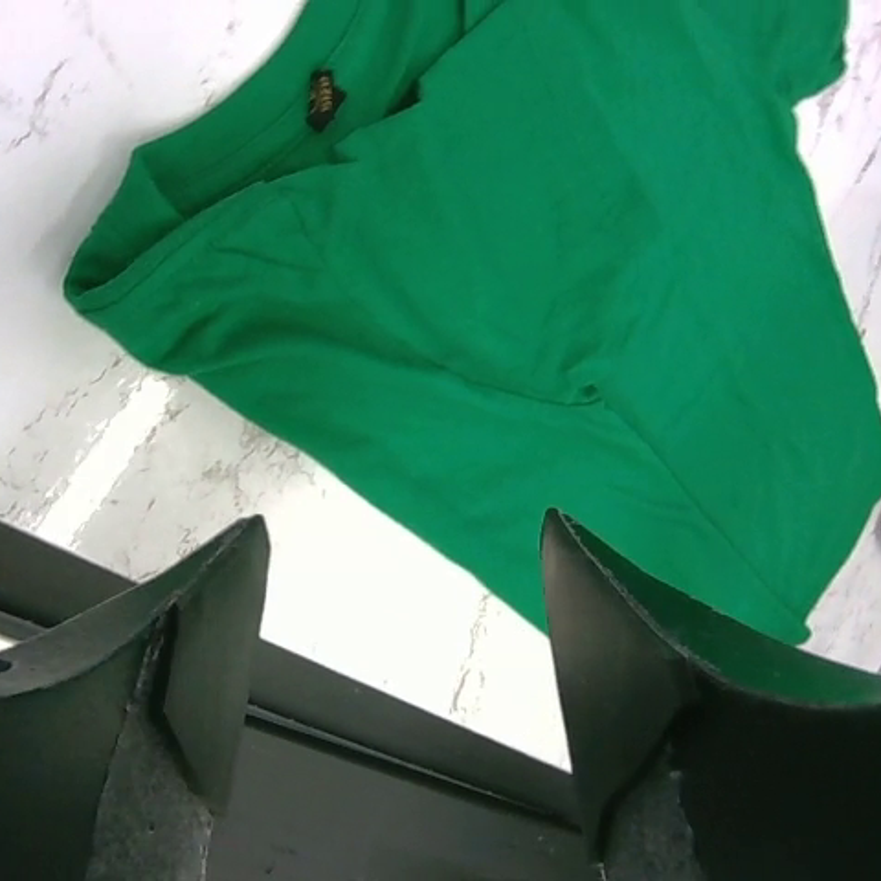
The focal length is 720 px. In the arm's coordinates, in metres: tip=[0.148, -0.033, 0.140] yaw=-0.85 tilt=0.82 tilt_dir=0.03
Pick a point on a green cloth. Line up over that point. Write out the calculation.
Green cloth: at (518, 294)
Going straight down, the gripper lands at: (188, 409)
Error right in the picture ≈ 0.149 m
Error up in the picture ≈ 0.034 m
Picture right, in the arm's axes = (cos(yaw), sin(yaw)) = (cos(-0.85), sin(-0.85)) = (0.660, -0.751)
Picture up, in the arm's axes = (-sin(yaw), cos(yaw)) = (0.751, 0.660)
Move = error right × picture right + error up × picture up = 0.149 × (0.660, -0.751) + 0.034 × (0.751, 0.660) = (0.124, -0.089) m
Target = tip + move = (0.148, -0.033) + (0.124, -0.089) = (0.272, -0.122) m
Distance to move = √(0.124² + (-0.089)²) = 0.153 m
Already lined up (within 0.02 m)? 0.153 ≥ 0.02, so no
